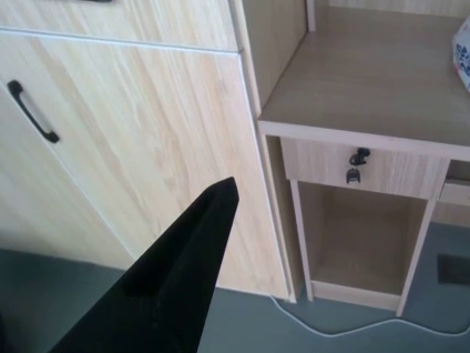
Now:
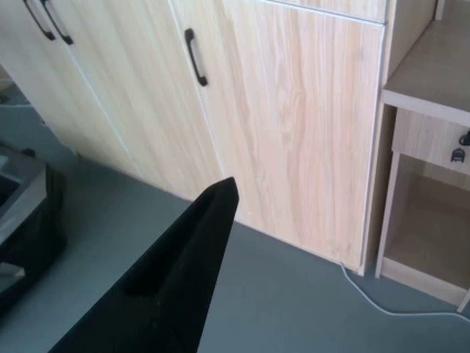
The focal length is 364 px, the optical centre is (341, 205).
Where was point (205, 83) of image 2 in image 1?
[56, 139]
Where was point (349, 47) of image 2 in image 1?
[208, 81]
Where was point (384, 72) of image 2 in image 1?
[255, 102]
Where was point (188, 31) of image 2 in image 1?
[13, 84]
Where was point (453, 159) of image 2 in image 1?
[349, 180]
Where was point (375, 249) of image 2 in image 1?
[300, 274]
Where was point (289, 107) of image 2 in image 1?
[163, 151]
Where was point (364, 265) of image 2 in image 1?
[293, 293]
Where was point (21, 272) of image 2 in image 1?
out of view
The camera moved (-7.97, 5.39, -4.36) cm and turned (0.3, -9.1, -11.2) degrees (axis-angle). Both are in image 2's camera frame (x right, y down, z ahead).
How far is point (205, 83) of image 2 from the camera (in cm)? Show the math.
Same point in image 1: (56, 139)
Lens distortion: small
Without the rotation = (56, 139) rotated by (-0.3, 9.1, 11.2) degrees = (155, 104)
Shift in x = 155 - 205 = -50 px
Pixels from centre = 155 - 341 = -186 px
Depth = (focal length · move right - pixels from centre · move ahead) / shift = (364 · (-7.97) - (-186) · (-4.36)) / (-50) = (-2901.08 - 810.96) / (-50) = -3712.04 / (-50) = 74.2 cm
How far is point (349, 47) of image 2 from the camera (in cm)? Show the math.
Same point in image 1: (208, 81)
Lens distortion: small
Without the rotation = (208, 81) rotated by (-0.3, 9.1, 11.2) degrees = (295, 71)
Shift in x = 295 - 349 = -54 px
Pixels from centre = 295 - 341 = -46 px
Depth = (focal length · move right - pixels from centre · move ahead) / shift = (364 · (-7.97) - (-46) · (-4.36)) / (-54) = (-2901.08 - 200.56) / (-54) = -3101.64 / (-54) = 57.4 cm
